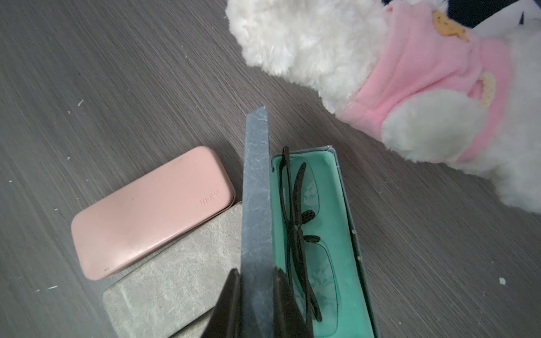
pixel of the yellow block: No yellow block visible.
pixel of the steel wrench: Not found.
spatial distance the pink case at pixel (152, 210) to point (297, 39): 18.8 cm.
